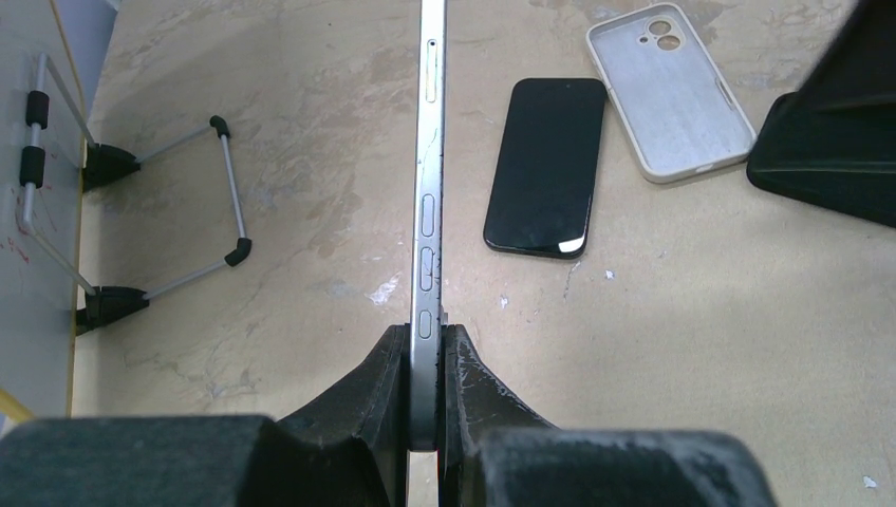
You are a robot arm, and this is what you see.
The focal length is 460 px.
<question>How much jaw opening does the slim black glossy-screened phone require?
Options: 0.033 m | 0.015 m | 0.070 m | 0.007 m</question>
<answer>0.070 m</answer>
